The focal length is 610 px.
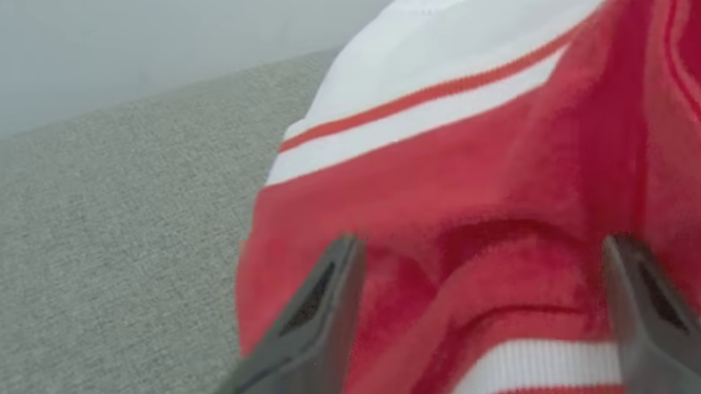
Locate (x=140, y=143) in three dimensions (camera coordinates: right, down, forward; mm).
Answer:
(-89, -24, 284)

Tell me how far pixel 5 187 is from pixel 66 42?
182 mm

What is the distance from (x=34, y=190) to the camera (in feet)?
0.866

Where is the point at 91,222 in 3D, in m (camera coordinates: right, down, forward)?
(-0.092, 0.009, 0.241)

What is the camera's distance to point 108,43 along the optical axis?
1.413 ft

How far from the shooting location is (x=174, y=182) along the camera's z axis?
256mm

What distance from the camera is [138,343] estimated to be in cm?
19.4

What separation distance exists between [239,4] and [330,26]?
0.076m

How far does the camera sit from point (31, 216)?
24.9cm

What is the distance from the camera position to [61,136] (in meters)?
0.298

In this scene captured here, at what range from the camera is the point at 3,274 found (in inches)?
8.79

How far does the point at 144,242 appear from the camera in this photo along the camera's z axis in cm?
22.9

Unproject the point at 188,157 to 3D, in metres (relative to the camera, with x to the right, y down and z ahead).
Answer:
(-0.066, -0.017, 0.271)

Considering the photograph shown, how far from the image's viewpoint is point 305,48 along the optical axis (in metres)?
0.499

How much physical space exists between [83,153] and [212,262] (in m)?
0.104
